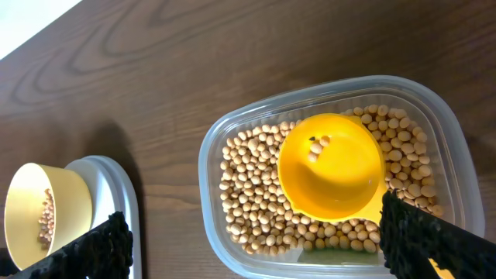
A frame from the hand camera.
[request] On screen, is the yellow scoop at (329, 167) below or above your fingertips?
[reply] The yellow scoop at (329, 167) appears above the fingertips in the picture.
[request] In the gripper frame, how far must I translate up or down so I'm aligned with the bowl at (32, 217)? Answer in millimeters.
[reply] Shift 153 millimeters down.
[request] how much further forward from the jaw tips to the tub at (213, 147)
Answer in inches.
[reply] 3.9 inches from the fingertips.
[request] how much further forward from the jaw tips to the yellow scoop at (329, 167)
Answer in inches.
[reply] 3.1 inches from the fingertips.
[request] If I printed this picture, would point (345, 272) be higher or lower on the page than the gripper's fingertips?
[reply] In the picture, point (345, 272) appears lower than the gripper's fingertips.
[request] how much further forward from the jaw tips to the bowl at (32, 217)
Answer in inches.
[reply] 6.8 inches from the fingertips.
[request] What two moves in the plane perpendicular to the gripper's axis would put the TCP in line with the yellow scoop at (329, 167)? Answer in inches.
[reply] Move 2.3 inches right and 0.8 inches down.
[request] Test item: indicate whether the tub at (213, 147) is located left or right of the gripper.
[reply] I'm going with left.
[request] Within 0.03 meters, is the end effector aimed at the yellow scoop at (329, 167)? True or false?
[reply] false
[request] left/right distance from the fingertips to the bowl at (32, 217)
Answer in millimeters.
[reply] About 273 millimeters left.
